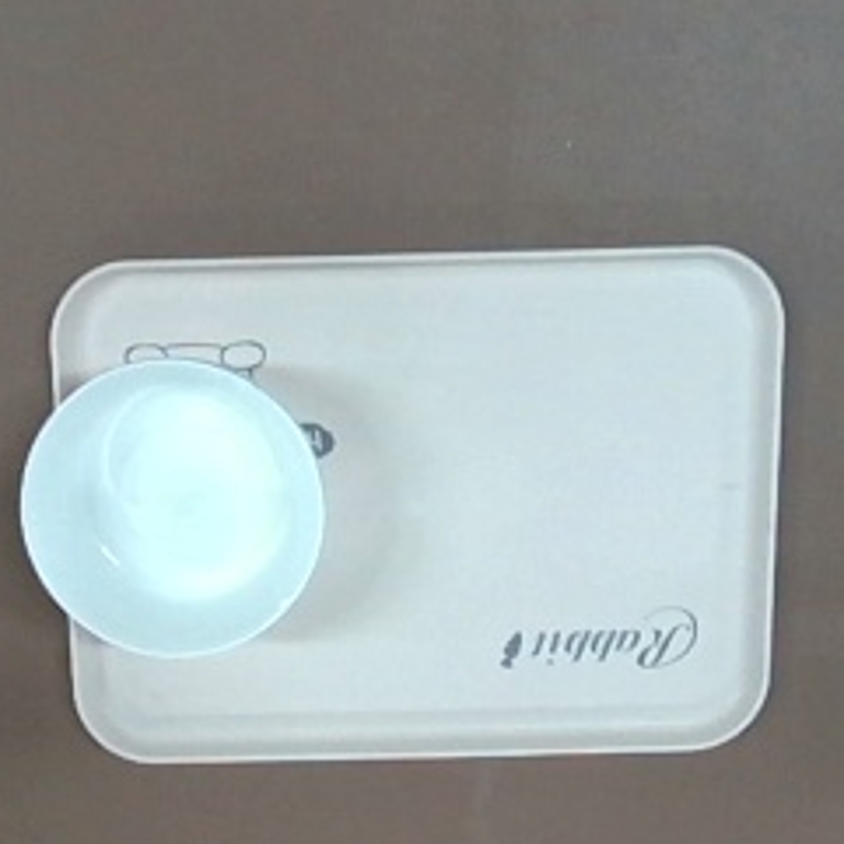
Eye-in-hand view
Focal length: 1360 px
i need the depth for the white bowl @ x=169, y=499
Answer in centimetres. 57.2 centimetres.
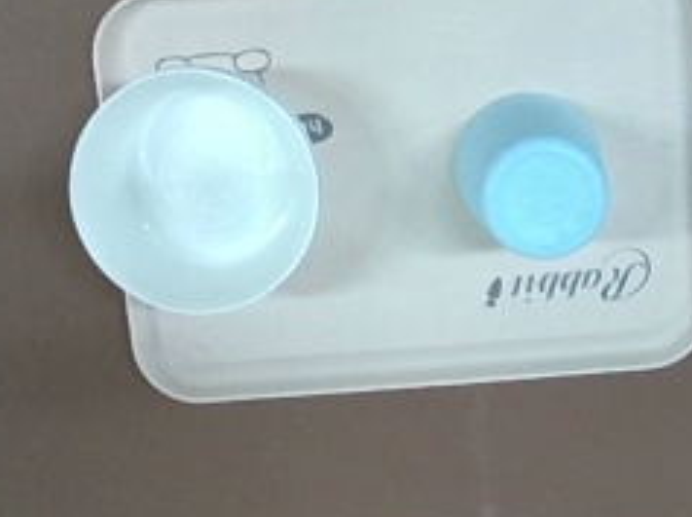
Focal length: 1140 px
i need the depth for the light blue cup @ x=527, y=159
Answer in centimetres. 49.5 centimetres.
